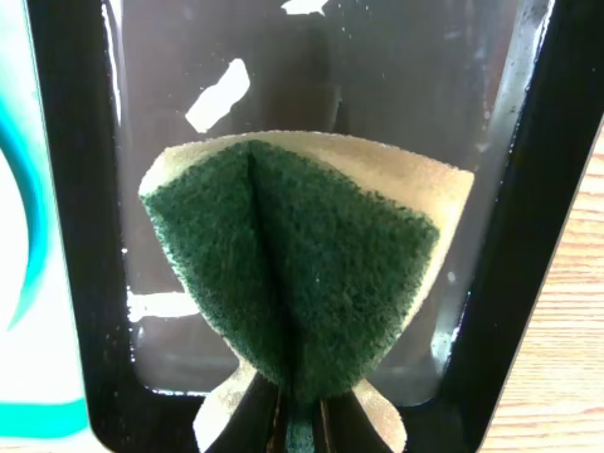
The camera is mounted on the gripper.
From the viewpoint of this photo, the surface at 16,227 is 18.7 centimeters away.
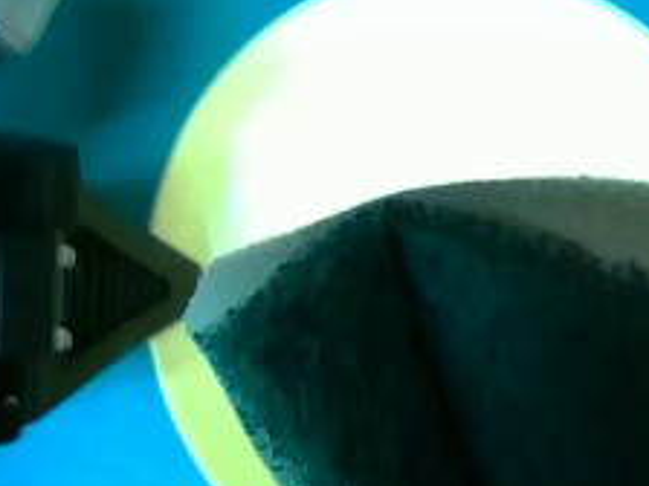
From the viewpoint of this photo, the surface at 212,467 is 30.7 centimeters away.
